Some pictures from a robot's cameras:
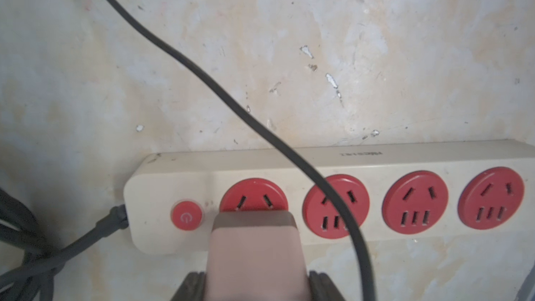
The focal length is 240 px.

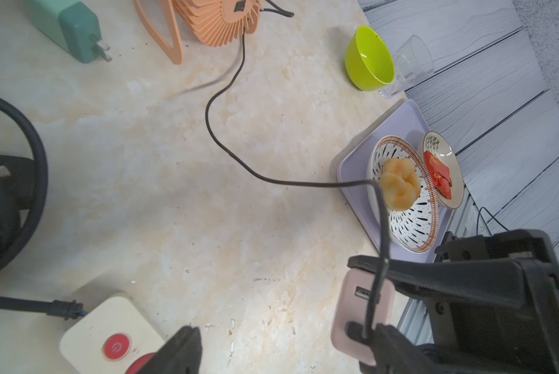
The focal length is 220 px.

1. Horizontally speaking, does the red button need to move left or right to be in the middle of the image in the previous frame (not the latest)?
Right
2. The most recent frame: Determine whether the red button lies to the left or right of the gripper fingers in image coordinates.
Left
